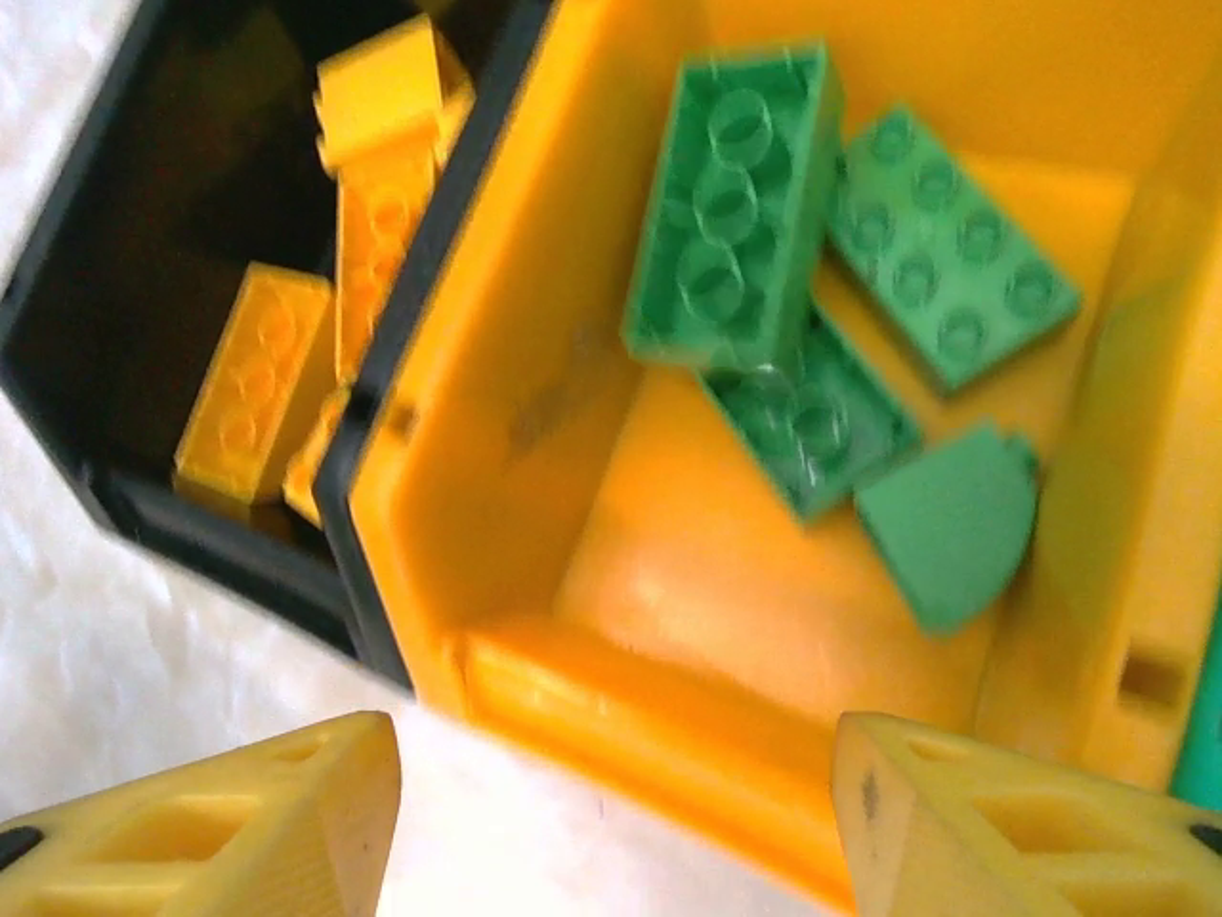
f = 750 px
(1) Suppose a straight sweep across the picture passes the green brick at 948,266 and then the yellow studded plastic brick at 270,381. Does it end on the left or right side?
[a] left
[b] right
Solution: a
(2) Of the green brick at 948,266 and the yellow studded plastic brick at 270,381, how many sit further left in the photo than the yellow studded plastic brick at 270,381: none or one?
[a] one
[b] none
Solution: b
